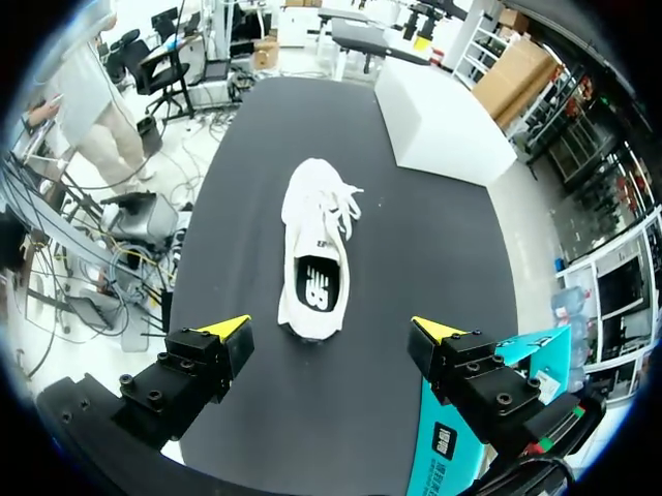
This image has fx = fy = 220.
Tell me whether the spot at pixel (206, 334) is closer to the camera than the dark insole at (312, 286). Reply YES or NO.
YES.
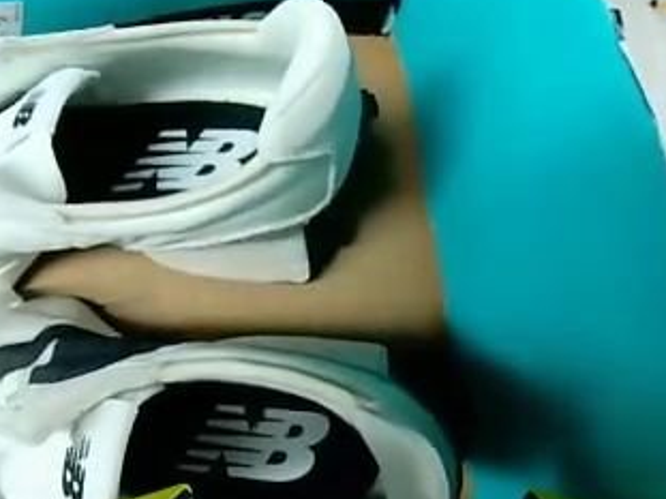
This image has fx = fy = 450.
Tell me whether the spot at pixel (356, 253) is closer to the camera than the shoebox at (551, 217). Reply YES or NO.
NO.
